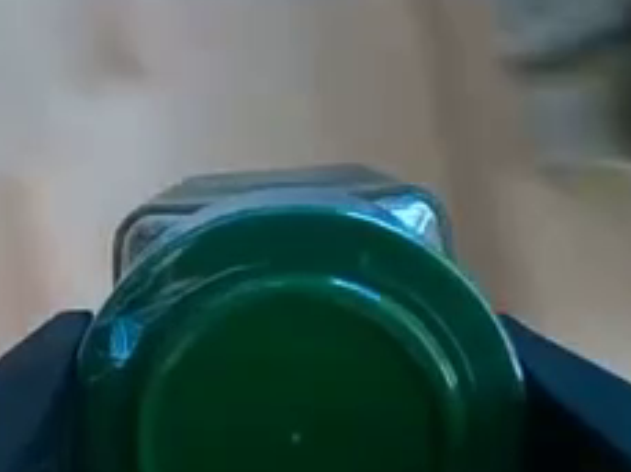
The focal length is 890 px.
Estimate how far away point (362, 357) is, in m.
0.079
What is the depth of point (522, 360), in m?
0.089
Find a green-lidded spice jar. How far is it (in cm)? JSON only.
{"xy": [301, 420], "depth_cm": 7.9}
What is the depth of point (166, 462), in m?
0.080
